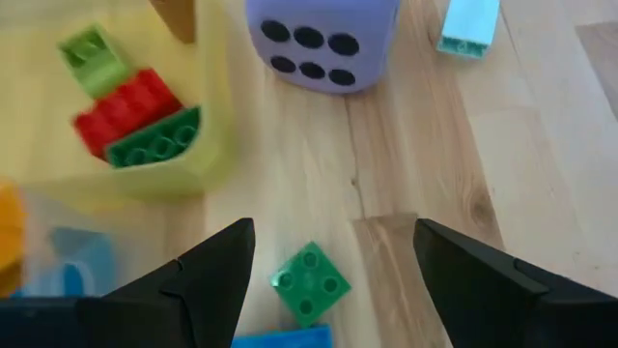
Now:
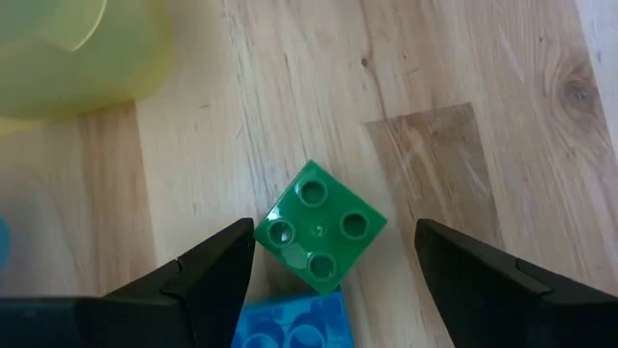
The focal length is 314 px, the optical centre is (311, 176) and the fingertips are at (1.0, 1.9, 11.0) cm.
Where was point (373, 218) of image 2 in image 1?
[342, 283]
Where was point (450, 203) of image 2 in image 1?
[403, 275]
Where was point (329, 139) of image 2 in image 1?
[328, 228]
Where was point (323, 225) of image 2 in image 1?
[312, 281]
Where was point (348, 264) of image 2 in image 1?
[322, 309]
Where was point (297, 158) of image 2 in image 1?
[306, 239]
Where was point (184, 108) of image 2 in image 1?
[238, 202]
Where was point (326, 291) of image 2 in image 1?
[306, 324]
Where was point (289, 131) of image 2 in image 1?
[303, 221]
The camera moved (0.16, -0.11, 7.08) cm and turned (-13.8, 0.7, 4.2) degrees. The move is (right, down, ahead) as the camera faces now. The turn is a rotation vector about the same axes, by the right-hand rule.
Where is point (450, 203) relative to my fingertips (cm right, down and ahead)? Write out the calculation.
Same point in image 1: (403, 275)
Lens distortion: small
Without the rotation = (403, 275) rotated by (13.8, -0.7, -4.2) degrees = (399, 190)
Parallax in x = 399 - 450 = -51 px
Pixels from centre = 399 - 311 = 88 px
Depth = (focal length × move right - pixels from centre × move ahead) / parallax = (314 × 0.16 - 88 × 7.08) / (-51) = (50.24 - 623.04) / (-51) = -572.8 / (-51) = 11.2 cm
Right of the camera = (x - centre x) × depth / focal length = (450 - 311) × 11.2 / 314 = 5.0 cm
Down from the camera = (y - centre y) × depth / focal length = (203 - 176) × 11.2 / 314 = 1.0 cm
From the fingertips = (right, down, depth) - fingertips = (5.0, 1.0, 11.2) - (1.0, 1.9, 11.0) = (4.0, -0.9, 0.2) cm
Between the fingers? maybe
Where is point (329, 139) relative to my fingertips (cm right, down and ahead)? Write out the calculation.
Same point in image 1: (328, 228)
Lens distortion: small
Without the rotation = (328, 228) rotated by (13.8, -0.7, -4.2) degrees = (325, 151)
Parallax in y = 151 - 139 = 12 px
Pixels from centre = 151 - 176 = -25 px
Depth = (focal length × move down - pixels from centre × move ahead) / parallax = (314 × (-0.11) - (-25) × 7.08) / 12 = (-34.54 - (-177)) / 12 = 142.46 / 12 = 11.9 cm
Right of the camera = (x - centre x) × depth / focal length = (329 - 311) × 11.9 / 314 = 0.7 cm
Down from the camera = (y - centre y) × depth / focal length = (139 - 176) × 11.9 / 314 = -1.4 cm
From the fingertips = (right, down, depth) - fingertips = (0.7, -1.4, 11.9) - (1.0, 1.9, 11.0) = (-0.3, -3.3, 0.9) cm
Between the fingers? no
